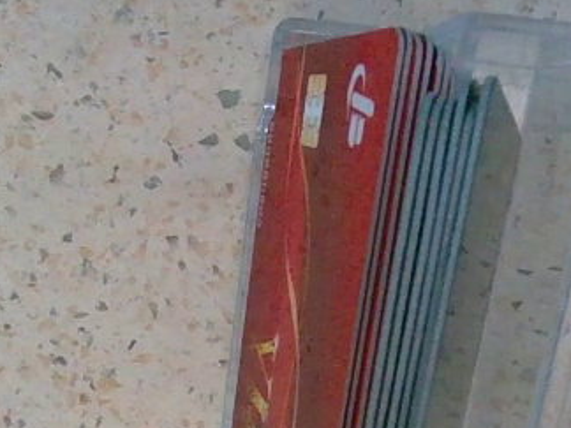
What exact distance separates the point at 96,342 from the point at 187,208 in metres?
0.036

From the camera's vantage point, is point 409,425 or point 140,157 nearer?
point 409,425

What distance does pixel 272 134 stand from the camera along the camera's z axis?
4.79 inches

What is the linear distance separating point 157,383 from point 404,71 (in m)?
0.099

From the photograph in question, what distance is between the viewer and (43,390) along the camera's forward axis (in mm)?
149

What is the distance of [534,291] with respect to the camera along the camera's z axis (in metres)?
0.136

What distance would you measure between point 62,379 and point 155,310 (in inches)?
1.06

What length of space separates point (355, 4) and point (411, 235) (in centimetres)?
7.5

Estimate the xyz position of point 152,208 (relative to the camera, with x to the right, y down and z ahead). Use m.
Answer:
(-0.027, -0.001, 0.142)

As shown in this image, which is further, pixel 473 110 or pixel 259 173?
pixel 259 173

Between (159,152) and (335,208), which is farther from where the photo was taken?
(159,152)

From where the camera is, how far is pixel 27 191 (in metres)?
0.144

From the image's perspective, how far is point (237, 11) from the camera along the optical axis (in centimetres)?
13.6

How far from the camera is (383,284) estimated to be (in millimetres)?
72

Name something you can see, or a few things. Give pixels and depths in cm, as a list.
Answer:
- credit cards (339, 332): 7.8 cm

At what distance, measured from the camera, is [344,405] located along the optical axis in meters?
0.075

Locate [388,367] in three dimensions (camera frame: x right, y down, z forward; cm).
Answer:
(1.1, 1.6, 7.2)

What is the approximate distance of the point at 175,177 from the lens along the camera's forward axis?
14.1 centimetres
